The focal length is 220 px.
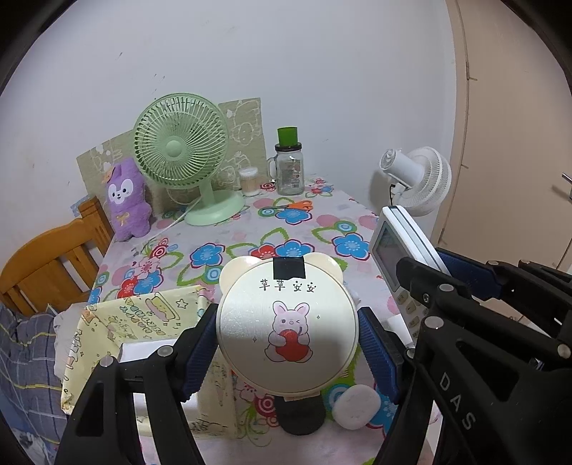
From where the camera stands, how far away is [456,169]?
0.90 metres

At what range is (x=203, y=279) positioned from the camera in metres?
0.37

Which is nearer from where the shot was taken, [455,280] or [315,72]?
[455,280]

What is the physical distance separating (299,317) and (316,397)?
165 mm

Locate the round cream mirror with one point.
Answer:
[286,323]

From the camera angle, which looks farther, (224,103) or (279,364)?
(224,103)

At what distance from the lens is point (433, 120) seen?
0.77 meters

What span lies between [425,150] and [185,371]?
0.93m

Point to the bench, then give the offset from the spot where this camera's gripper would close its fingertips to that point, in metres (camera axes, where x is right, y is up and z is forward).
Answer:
(322, 221), offset (0.075, 0.098, 0.352)

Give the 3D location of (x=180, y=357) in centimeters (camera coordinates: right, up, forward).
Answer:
(-4.1, -4.0, 6.9)

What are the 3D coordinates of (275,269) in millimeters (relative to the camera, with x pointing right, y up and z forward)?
(-7, -10, 117)

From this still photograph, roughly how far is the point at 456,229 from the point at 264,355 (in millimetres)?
1410

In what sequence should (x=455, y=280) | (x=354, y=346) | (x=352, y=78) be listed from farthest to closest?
(x=352, y=78)
(x=354, y=346)
(x=455, y=280)

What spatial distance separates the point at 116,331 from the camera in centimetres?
23.1

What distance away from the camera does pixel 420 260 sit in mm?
113

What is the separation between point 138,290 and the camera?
355 mm

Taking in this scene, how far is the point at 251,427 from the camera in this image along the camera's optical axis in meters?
0.18

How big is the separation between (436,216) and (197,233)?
1354 millimetres

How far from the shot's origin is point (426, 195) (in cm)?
64.4
